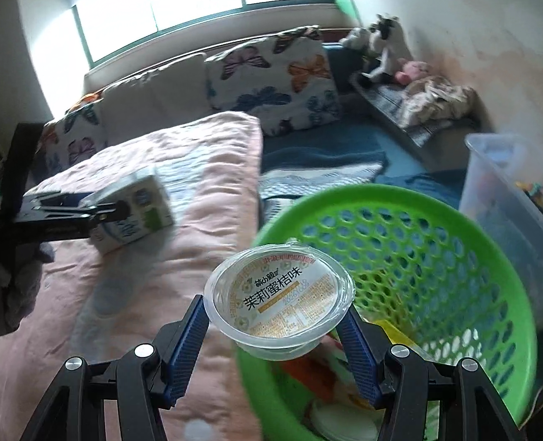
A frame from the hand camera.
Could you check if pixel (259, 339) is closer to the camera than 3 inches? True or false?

False.

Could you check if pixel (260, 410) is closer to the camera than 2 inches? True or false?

False.

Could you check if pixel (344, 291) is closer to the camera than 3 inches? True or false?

False.

